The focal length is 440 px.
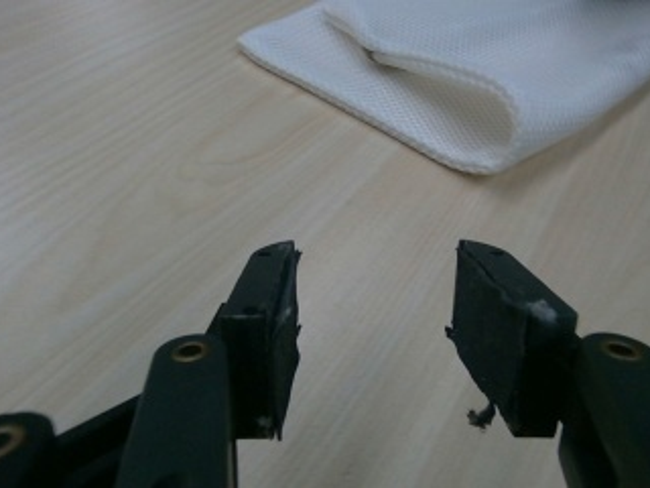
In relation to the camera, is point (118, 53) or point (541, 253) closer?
point (541, 253)

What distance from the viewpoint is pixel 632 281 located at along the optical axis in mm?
212

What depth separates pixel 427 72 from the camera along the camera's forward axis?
0.921 ft

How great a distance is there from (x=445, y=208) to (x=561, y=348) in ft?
0.564

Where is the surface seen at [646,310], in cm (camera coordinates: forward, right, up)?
(20.2, 15.3, -3.1)

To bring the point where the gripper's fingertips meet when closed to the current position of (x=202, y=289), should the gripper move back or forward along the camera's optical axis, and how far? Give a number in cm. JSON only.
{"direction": "forward", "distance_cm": 8.0}

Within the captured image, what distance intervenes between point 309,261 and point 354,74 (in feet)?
0.513

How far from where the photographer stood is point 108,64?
0.965 ft

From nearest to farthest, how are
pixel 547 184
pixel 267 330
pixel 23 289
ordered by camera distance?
1. pixel 267 330
2. pixel 23 289
3. pixel 547 184

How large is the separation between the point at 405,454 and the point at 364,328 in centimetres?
5.1

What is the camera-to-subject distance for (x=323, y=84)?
0.287m

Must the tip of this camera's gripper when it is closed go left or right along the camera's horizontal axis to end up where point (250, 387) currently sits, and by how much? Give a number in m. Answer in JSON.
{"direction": "left", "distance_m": 0.027}

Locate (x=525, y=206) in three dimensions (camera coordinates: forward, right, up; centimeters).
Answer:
(24.0, 11.1, 2.1)

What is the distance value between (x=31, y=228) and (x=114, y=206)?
0.036 metres

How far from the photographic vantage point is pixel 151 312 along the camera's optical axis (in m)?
0.184

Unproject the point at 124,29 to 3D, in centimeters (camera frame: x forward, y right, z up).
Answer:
(32.3, -14.6, 15.7)

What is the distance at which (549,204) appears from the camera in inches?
9.56

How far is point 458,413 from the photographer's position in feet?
0.545

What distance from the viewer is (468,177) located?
25.1cm

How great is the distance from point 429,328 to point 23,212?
19.6cm

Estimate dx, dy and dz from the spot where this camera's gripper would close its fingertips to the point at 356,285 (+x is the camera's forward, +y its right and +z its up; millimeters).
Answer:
(87, 0, -12)

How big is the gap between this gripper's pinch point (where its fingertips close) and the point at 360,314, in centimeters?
8.2

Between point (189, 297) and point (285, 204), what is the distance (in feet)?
0.224

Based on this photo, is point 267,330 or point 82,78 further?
point 82,78

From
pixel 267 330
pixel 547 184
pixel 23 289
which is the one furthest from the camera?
pixel 547 184

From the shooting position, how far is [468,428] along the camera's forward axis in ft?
0.535

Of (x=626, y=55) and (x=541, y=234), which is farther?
(x=626, y=55)
